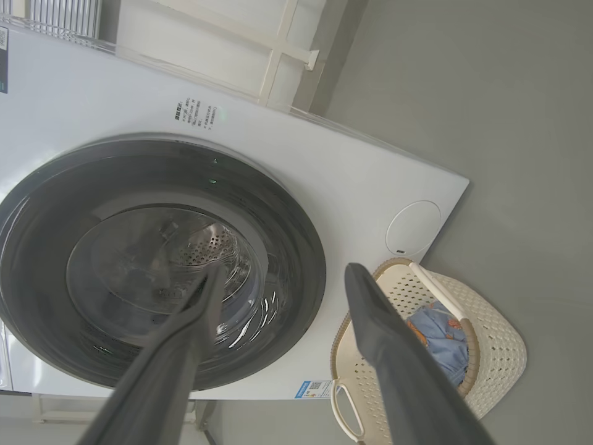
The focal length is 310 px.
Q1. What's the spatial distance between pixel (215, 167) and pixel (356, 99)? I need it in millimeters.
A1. Approx. 785 millimeters

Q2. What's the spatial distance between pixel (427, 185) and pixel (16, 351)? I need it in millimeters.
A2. Approx. 740 millimeters

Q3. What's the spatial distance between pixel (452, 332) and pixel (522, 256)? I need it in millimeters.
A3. Approx. 151 millimeters

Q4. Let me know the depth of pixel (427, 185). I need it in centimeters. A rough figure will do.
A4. Approx. 53 centimeters

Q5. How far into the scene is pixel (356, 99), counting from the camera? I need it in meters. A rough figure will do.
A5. Approx. 1.02 meters

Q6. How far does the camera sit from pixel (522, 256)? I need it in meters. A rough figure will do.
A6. Approx. 0.46 meters

